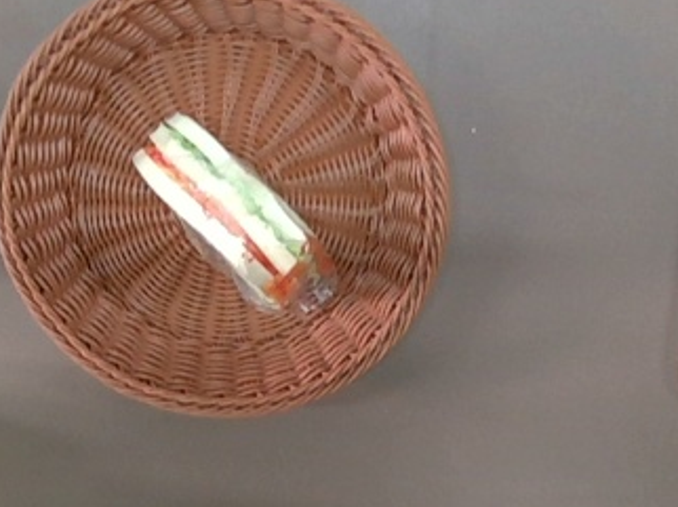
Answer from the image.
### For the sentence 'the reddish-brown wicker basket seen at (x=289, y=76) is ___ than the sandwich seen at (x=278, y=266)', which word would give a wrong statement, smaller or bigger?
Smaller.

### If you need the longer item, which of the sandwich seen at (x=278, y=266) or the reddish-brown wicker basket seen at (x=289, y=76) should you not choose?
The sandwich.

